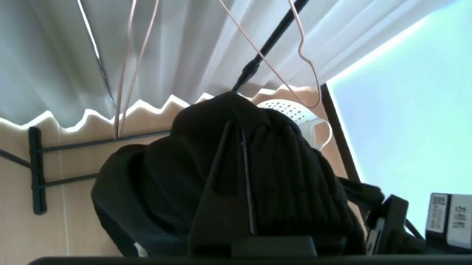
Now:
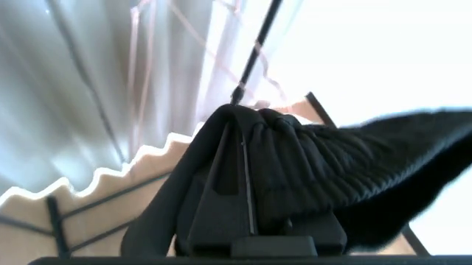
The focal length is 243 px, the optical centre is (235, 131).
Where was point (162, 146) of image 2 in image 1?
[160, 107]
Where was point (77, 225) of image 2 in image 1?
[57, 161]
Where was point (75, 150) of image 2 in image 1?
[68, 86]
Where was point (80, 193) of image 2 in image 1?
[66, 129]
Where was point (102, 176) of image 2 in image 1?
[91, 116]
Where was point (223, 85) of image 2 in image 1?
[238, 57]
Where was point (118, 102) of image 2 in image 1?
[122, 46]
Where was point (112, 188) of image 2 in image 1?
[100, 133]
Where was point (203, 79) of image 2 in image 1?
[219, 45]
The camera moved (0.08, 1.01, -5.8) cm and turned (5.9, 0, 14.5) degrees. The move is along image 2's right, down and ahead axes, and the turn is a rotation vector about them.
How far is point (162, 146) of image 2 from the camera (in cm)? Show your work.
In image 1: (160, 107)
Lens distortion: small
Without the rotation = (160, 107) rotated by (-5.9, 0, -14.5) degrees = (160, 151)
Parallax in y = 151 - 146 = 5 px, too small to triangulate
Estimated depth ~ 135.7 cm
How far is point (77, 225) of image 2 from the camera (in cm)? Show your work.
In image 1: (57, 161)
Lens distortion: small
Without the rotation = (57, 161) rotated by (-5.9, 0, -14.5) degrees = (69, 232)
Parallax in x = 69 - 77 = -8 px, too small to triangulate
Estimated depth ~ 115.4 cm
